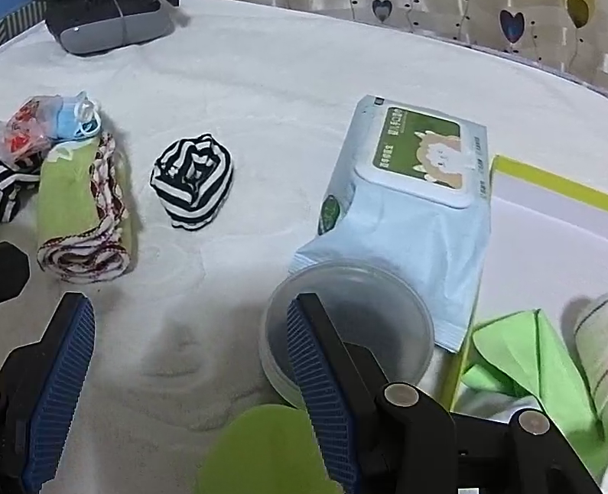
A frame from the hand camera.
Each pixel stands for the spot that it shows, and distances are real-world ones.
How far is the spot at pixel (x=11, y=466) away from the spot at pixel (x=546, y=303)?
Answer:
~11.3 inches
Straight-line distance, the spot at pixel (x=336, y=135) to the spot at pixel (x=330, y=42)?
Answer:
~6.8 inches
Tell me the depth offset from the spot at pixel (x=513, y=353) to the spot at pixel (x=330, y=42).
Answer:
~9.9 inches
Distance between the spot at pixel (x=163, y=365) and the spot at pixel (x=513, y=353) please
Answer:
~7.1 inches
